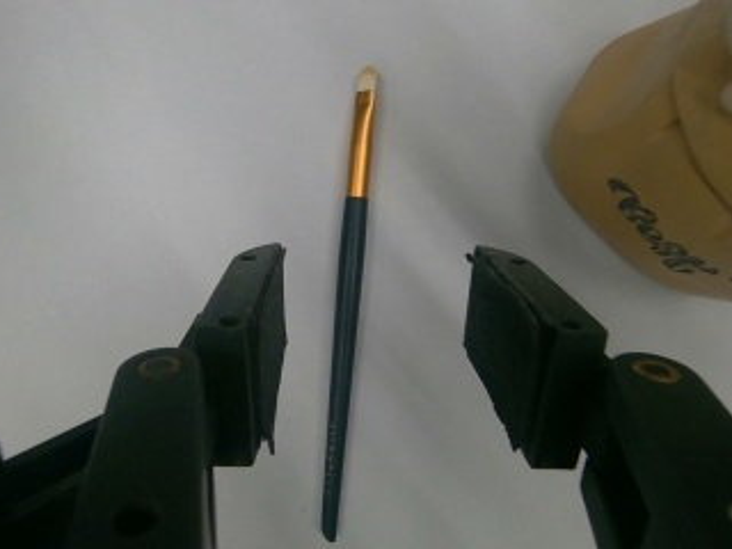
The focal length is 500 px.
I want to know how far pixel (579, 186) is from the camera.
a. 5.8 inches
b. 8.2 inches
a
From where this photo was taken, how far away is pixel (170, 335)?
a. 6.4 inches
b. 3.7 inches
a
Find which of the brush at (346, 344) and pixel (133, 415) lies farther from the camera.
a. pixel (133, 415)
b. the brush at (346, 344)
b
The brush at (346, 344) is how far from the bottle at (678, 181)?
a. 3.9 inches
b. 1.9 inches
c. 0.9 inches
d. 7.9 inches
a
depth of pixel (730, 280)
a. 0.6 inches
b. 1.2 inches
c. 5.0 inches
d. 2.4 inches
c
